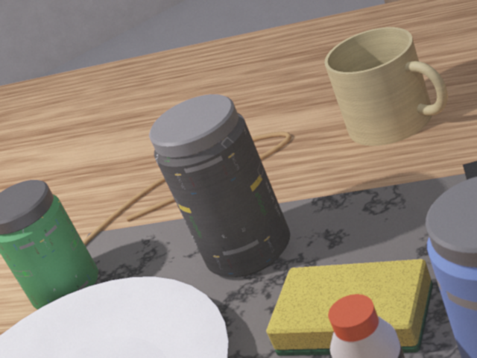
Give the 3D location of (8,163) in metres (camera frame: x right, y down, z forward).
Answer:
(-0.297, -0.020, 1.186)

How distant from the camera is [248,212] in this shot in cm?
77.3

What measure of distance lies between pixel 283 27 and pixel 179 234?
0.435 meters

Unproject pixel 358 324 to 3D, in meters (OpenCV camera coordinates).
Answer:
(0.074, 0.091, 0.569)

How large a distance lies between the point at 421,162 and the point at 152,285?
0.275m

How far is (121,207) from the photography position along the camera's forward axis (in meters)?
0.977

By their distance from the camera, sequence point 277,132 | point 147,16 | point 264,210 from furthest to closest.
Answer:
point 147,16 > point 277,132 > point 264,210

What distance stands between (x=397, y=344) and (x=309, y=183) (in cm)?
32.5

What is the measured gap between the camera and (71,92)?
1.313 meters

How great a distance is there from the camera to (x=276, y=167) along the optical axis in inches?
37.16

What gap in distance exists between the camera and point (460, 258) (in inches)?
20.75

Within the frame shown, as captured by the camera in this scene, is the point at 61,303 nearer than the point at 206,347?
No

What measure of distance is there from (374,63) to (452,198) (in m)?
0.408

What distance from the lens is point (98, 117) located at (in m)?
1.206

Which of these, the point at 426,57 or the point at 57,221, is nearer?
the point at 57,221

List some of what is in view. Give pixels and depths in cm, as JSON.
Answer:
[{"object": "jar", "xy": [220, 185], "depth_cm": 75.3}]

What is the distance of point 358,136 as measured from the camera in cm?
91.9

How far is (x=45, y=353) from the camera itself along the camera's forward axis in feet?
2.647
